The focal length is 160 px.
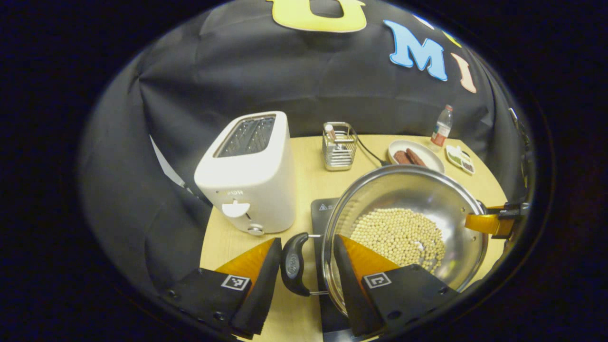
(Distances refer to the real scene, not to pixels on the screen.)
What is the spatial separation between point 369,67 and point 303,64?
0.226 meters

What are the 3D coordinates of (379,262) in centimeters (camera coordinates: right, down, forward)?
(5.6, 7.5, 8.2)

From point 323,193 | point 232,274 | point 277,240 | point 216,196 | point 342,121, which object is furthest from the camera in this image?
point 342,121

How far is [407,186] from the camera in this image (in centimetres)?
20.7

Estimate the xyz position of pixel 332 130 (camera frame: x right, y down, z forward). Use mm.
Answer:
(60, -97, 294)

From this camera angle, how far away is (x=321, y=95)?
43.9 cm

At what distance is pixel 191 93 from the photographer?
1.121ft

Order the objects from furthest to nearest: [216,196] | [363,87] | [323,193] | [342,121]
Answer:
[342,121] → [363,87] → [323,193] → [216,196]

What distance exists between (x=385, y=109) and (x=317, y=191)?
0.457m

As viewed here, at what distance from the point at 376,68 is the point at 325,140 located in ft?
1.220

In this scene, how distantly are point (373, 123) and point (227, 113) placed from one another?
54.7cm

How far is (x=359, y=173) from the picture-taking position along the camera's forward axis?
16.12 inches

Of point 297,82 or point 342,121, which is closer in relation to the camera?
point 297,82

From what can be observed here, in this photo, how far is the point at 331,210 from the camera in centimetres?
26.9

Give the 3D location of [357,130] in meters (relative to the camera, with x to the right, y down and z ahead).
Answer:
(0.216, -0.186, 0.550)

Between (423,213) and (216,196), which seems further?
(423,213)

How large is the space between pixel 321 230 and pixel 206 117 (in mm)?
536

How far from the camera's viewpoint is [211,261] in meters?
0.224

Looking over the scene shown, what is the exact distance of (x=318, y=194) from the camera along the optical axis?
0.360 meters

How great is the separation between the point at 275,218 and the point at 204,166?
0.141 meters

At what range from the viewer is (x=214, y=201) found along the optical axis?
176mm

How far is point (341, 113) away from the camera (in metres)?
0.494

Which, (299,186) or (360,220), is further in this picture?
(299,186)
